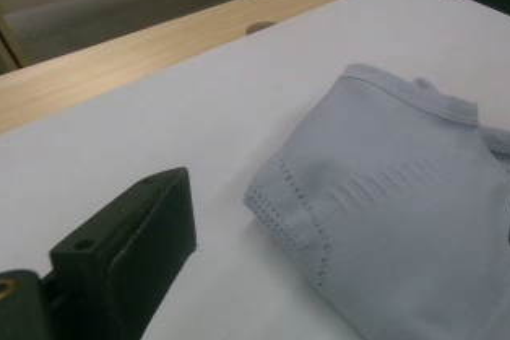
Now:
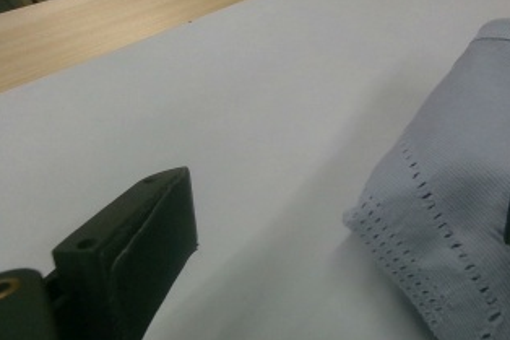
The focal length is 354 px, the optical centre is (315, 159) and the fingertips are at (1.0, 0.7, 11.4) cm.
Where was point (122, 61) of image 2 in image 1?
[94, 106]
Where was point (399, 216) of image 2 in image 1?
[272, 192]
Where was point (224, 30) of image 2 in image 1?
[175, 80]
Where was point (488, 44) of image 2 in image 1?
[341, 81]
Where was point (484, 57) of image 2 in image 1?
[338, 90]
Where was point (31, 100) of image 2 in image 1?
[25, 137]
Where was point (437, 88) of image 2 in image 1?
[309, 112]
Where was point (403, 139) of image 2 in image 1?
[281, 145]
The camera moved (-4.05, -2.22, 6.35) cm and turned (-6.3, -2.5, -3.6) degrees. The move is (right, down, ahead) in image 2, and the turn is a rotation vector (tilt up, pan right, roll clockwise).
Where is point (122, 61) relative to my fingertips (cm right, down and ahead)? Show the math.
Match in image 1: (94, 106)
Lens distortion: small
Corrected for the turn = (94, 106) rotated by (6.3, 2.5, 3.6) degrees = (115, 54)
Disparity in x = 115 - 122 = -7 px, too small to triangulate
Estimated depth: about 18.1 cm
Right of the camera: about -10.0 cm
Down from the camera: about -5.1 cm
Offset = (right, down, depth) - fingertips = (-10.0, -5.1, 18.1) - (1.0, 0.7, 11.4) = (-11.0, -5.8, 6.7) cm
Between the fingers? no
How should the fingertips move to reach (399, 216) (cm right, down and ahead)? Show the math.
Match in image 1: (272, 192)
Lens distortion: small
Corrected for the turn = (272, 192) rotated by (6.3, 2.5, 3.6) degrees = (287, 151)
Disparity in x = 287 - 399 = -112 px
Pixels from centre = 287 - 315 = -28 px
Depth = (focal length * move right - pixels from centre * move ahead) / disparity = (354 * (-4.05) - (-28) * 6.35) / (-112) = (-1433.7 - (-177.8)) / (-112) = -1255.9 / (-112) = 11.2 cm
Right of the camera = (x - centre x) * depth / focal length = (399 - 315) * 11.2 / 354 = 2.7 cm
Down from the camera = (y - centre y) * depth / focal length = (216 - 159) * 11.2 / 354 = 1.8 cm
Offset = (right, down, depth) - fingertips = (2.7, 1.8, 11.2) - (1.0, 0.7, 11.4) = (1.7, 1.1, -0.2) cm
Between the fingers? yes
